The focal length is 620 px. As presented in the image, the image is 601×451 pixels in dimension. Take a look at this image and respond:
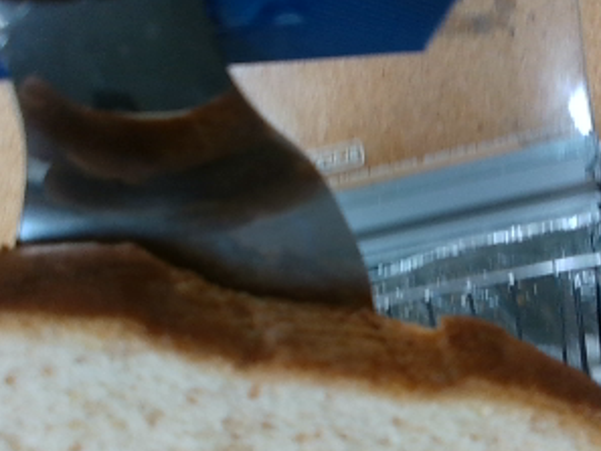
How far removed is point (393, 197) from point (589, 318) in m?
0.123

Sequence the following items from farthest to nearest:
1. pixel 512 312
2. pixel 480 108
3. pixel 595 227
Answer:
pixel 480 108, pixel 512 312, pixel 595 227

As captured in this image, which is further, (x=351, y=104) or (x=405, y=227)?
(x=351, y=104)

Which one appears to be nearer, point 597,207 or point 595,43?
point 597,207

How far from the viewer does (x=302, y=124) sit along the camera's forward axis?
379 millimetres

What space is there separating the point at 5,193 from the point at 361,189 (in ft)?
0.794

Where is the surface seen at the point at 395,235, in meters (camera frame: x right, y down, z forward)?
(0.049, 0.005, 0.318)

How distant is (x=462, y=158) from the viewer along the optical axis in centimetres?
32.0

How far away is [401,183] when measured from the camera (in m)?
0.325

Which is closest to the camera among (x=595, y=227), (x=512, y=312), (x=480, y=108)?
(x=595, y=227)

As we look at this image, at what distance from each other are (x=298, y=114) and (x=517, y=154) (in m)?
0.131

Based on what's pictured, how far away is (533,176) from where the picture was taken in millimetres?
312

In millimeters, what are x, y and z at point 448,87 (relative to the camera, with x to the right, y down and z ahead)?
(87, -81, 364)

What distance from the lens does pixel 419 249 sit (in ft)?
1.026

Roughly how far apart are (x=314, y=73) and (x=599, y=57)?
162 millimetres

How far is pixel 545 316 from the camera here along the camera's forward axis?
333mm

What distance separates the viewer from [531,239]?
1.006 ft

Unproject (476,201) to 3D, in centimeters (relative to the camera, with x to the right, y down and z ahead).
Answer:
(9.0, -1.2, 31.5)

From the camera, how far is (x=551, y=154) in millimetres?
311

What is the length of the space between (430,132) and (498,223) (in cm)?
8.8

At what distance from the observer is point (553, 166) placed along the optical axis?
1.021 feet

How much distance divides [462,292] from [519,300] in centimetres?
4.1

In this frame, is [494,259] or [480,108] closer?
[494,259]
